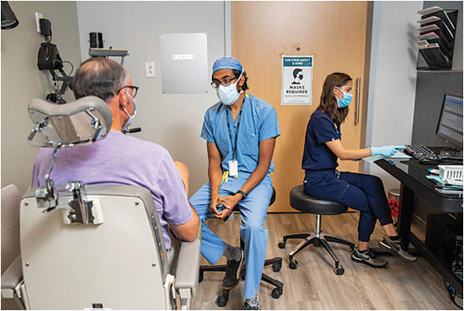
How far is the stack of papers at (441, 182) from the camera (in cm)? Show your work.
Opposite edges: (425, 177), (462, 186)
True size ≈ 17.3 cm
Size in the image = sqrt((462 - 425)^2 + (186 - 177)^2) = 38 px
Focal length ≈ 350 px
Depth = focal length * true size / size in the image = 350 * 17.3 / 38 = 159.3 cm
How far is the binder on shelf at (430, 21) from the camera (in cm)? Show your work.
Opposite edges: (417, 23), (439, 17)
True size ≈ 15.0 cm
Size in the image = sqrt((439 - 417)^2 + (23 - 17)^2) = 23 px
Depth = focal length * true size / size in the image = 350 * 15.0 / 23 = 228.3 cm
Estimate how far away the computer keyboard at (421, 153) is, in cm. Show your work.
Opposite edges: (409, 144), (436, 163)
True size ≈ 19.5 cm
Size in the image = sqrt((436 - 409)^2 + (163 - 144)^2) = 33 px
Depth = focal length * true size / size in the image = 350 * 19.5 / 33 = 206.8 cm
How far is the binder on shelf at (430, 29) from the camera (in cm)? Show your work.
Opposite edges: (418, 31), (439, 27)
True size ≈ 14.2 cm
Size in the image = sqrt((439 - 418)^2 + (31 - 27)^2) = 21 px
Depth = focal length * true size / size in the image = 350 * 14.2 / 21 = 236.7 cm
